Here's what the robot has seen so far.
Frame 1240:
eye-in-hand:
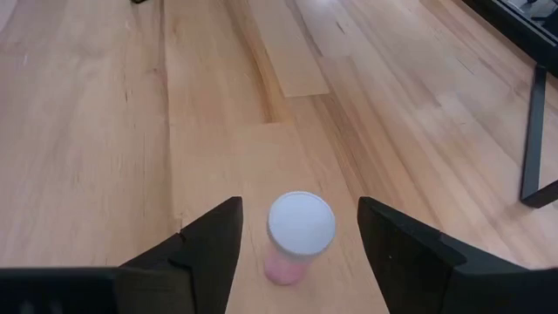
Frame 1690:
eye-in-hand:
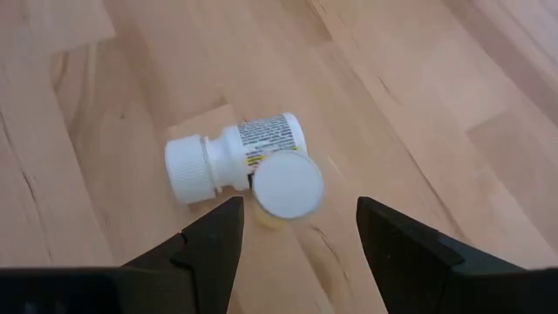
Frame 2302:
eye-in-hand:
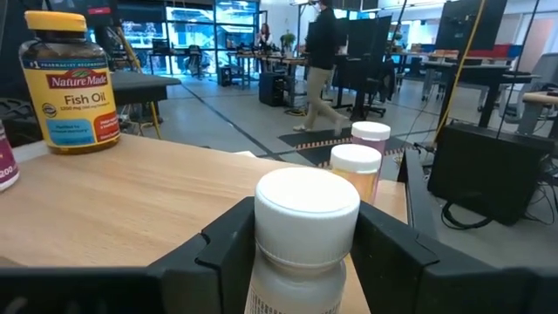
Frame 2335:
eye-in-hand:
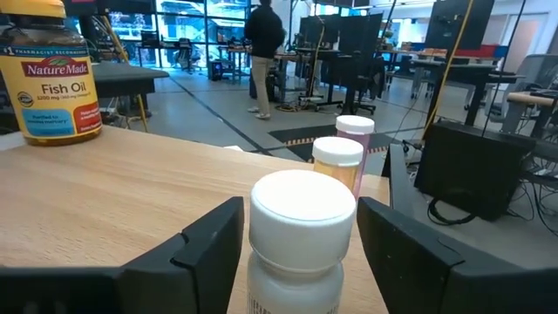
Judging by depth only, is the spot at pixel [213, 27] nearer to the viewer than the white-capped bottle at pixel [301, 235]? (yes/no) no
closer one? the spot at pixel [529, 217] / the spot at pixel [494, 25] the spot at pixel [529, 217]
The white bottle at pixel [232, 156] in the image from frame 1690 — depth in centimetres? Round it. 14 centimeters
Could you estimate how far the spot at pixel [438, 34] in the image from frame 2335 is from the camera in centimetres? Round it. 252 centimeters
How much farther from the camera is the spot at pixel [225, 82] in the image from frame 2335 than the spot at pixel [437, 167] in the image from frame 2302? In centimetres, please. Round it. 397 centimeters
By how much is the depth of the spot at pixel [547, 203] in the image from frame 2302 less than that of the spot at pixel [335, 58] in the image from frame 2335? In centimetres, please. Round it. 215 centimeters
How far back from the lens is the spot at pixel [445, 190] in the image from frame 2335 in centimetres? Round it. 200 centimeters
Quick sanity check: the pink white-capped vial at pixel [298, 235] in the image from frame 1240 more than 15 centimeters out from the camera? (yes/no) no
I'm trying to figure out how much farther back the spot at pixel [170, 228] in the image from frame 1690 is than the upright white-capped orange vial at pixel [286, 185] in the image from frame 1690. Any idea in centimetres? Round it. 5 centimeters
